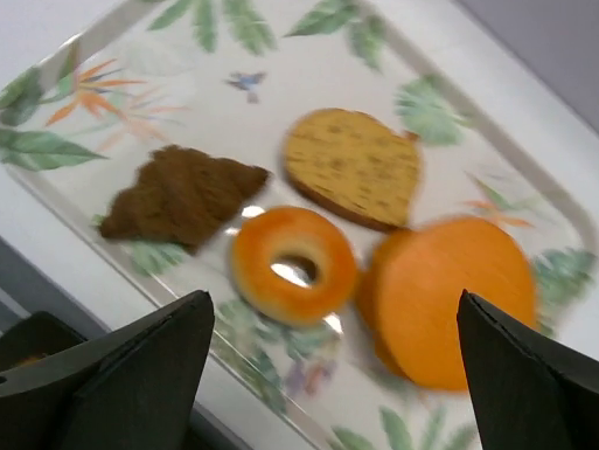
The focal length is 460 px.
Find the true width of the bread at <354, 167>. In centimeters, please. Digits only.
11.3

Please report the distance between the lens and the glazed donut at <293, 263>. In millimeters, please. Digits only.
340

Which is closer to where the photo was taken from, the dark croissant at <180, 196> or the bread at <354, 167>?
dark croissant

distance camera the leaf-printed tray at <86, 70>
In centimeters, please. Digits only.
35.8

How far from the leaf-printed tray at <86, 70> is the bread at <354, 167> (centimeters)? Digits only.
22.5

